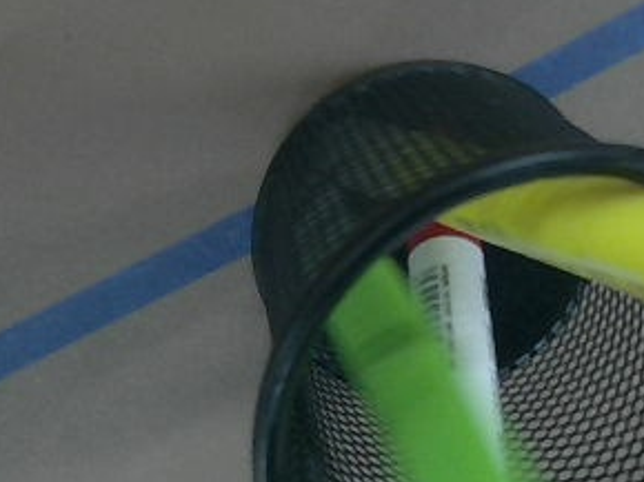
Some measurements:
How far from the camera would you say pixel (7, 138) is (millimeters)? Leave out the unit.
223

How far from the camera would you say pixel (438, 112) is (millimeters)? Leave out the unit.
205

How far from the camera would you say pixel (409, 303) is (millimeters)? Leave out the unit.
166

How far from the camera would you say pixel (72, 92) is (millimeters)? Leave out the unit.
222

